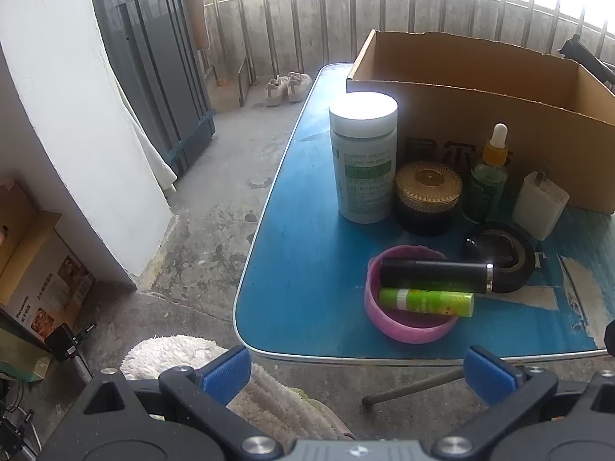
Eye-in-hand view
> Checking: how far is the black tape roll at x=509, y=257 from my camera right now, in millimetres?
roughly 251 mm
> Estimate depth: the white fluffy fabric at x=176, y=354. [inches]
roughly 9.4 in
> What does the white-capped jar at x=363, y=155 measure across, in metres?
roughly 0.049 m
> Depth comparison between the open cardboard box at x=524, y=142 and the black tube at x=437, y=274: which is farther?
the open cardboard box
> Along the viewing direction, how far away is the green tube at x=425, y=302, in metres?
roughly 0.212 m
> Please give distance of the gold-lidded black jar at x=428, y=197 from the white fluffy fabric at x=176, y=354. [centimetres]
roughly 24.3 cm
